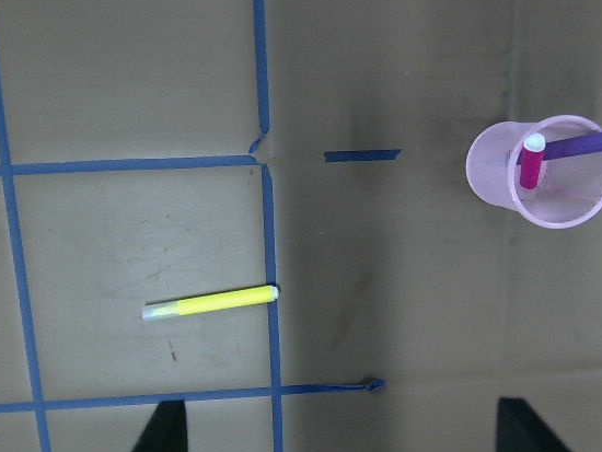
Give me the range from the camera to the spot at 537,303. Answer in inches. 20.7 in
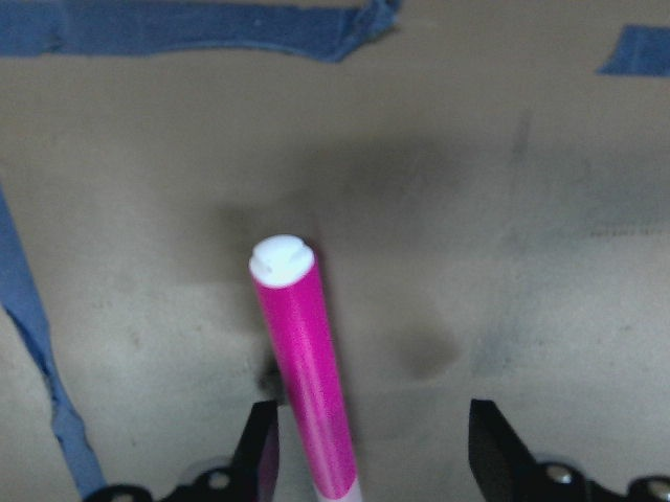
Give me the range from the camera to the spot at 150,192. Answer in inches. 4.3 in
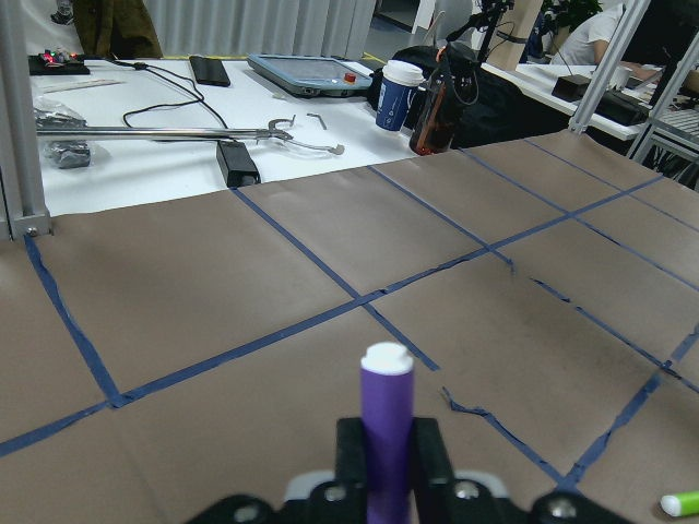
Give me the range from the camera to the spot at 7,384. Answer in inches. 13.7 in
